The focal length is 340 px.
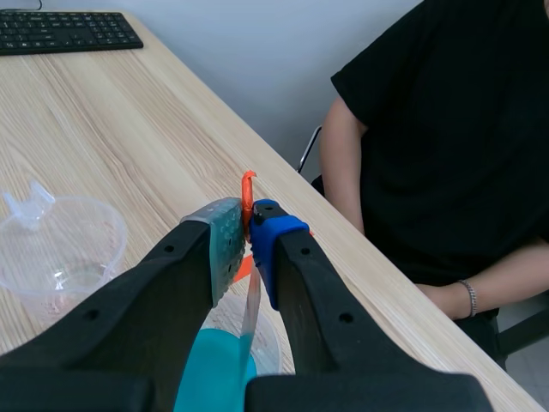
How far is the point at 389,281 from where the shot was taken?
426mm

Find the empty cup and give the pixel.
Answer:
[59,249]

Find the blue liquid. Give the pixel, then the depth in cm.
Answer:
[215, 373], 28.5 cm

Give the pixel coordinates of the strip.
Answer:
(250,312)

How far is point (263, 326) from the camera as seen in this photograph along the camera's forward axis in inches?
13.53

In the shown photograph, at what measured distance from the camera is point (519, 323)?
47.48 inches

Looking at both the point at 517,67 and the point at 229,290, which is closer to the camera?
the point at 229,290

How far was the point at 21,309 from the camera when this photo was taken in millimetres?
294

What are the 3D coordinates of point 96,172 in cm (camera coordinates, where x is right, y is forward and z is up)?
(-22.9, 41.6, 4.0)

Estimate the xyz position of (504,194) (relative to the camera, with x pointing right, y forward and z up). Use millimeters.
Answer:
(353, 521, 15)

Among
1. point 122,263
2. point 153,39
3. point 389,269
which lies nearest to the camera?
point 122,263

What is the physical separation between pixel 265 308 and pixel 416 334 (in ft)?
0.59

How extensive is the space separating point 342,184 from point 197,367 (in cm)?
44.6

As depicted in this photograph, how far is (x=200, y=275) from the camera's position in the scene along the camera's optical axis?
0.10 m

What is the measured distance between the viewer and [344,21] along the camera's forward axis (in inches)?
28.58

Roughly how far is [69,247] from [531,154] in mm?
610

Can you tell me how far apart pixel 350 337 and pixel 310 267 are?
0.02m

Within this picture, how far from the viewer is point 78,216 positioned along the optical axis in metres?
0.30

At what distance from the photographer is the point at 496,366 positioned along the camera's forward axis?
1.255 ft

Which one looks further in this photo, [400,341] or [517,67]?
[517,67]
